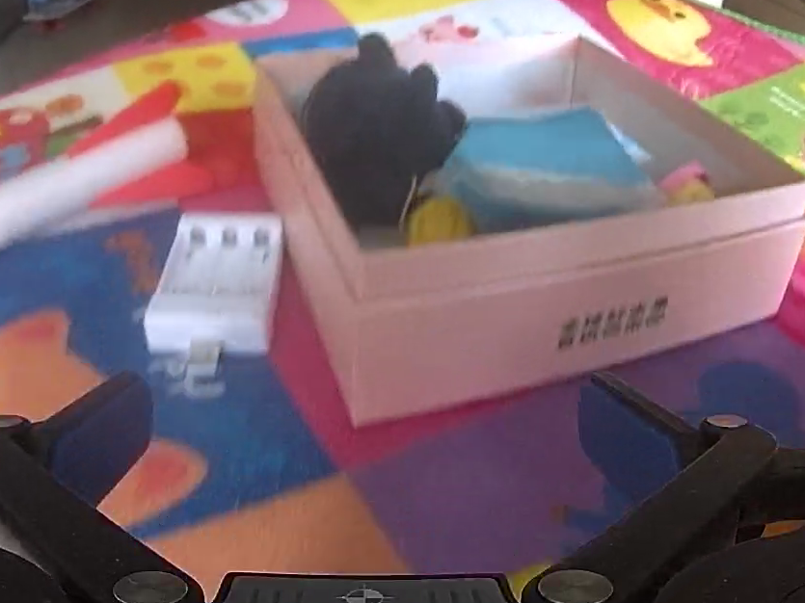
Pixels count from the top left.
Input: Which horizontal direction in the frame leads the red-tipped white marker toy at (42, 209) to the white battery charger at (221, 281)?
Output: Right.
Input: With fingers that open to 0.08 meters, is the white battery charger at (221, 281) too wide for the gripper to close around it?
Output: No.
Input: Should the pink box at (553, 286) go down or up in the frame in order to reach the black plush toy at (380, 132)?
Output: Up.
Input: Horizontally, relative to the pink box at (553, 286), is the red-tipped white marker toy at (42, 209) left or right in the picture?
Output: Left.
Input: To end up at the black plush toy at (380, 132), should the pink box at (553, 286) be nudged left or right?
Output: Left.
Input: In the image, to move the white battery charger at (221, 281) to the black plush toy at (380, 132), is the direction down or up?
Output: Up.
